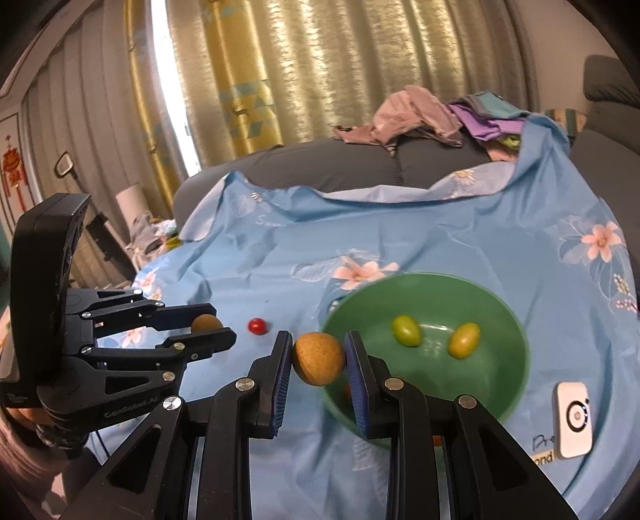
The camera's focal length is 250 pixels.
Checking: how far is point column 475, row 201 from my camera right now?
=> Estimated at 48.3 cm.
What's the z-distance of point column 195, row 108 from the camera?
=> That's 86.1 cm.
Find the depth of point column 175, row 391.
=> About 10.2 cm.
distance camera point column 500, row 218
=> 45.8 cm or so.
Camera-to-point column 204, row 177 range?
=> I'd estimate 73.4 cm.
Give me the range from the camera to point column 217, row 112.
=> 92.9 cm from the camera.
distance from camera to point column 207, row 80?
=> Close to 80.9 cm.
